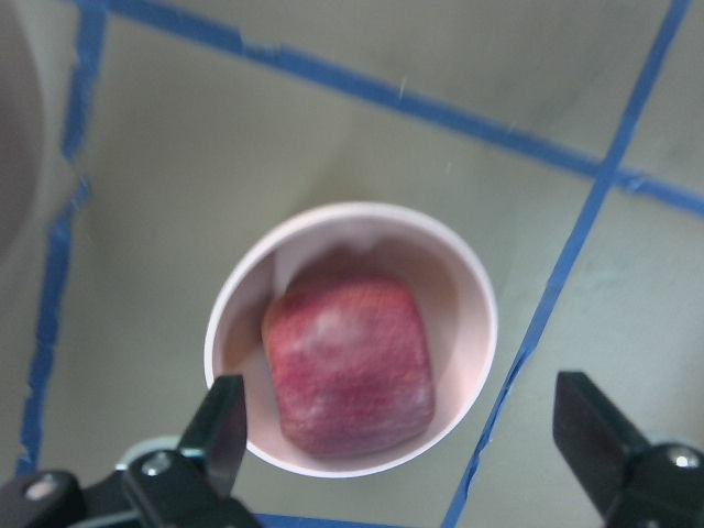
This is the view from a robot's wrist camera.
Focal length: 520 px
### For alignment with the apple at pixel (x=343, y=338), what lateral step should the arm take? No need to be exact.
Approximately 2 centimeters to the left.

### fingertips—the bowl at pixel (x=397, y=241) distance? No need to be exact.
About 9 centimeters from the bowl at pixel (x=397, y=241).

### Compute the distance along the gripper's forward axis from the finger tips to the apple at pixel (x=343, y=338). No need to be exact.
3 centimeters more.

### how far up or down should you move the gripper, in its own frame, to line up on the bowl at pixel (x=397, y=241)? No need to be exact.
You'd move 3 centimeters up.

